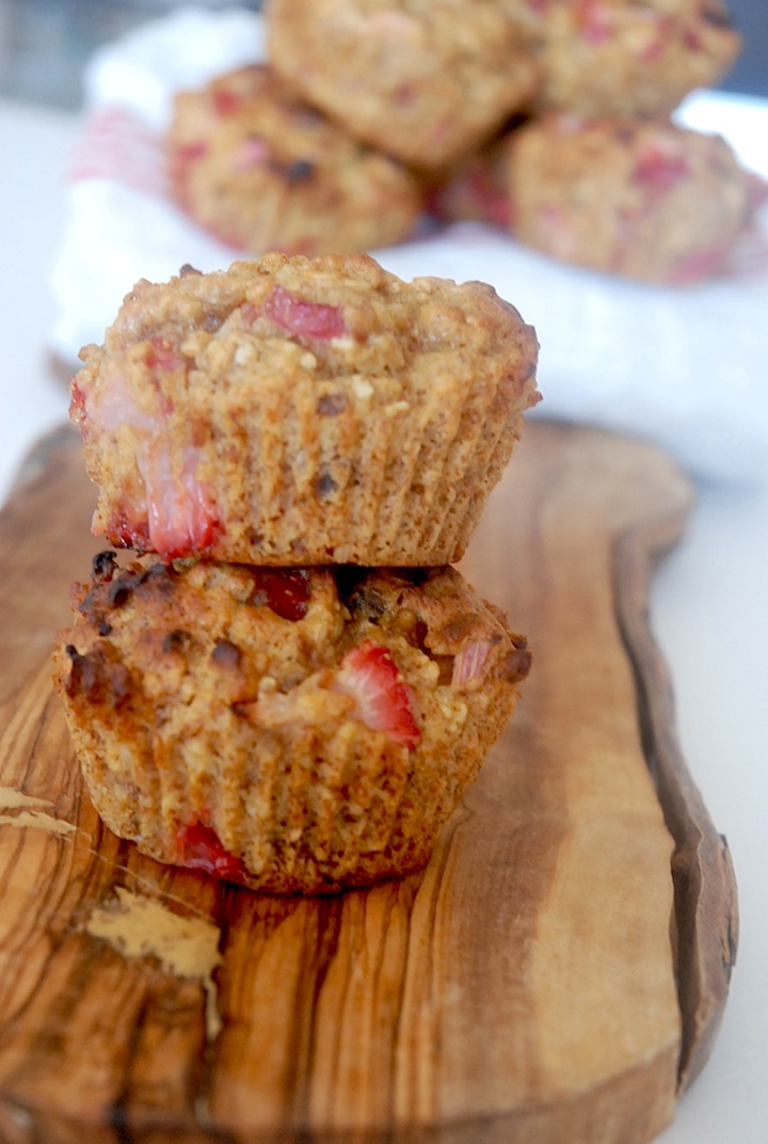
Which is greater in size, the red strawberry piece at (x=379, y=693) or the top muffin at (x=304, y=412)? top muffin
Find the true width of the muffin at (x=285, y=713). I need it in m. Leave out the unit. 0.068
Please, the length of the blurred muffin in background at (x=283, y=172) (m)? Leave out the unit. 0.066
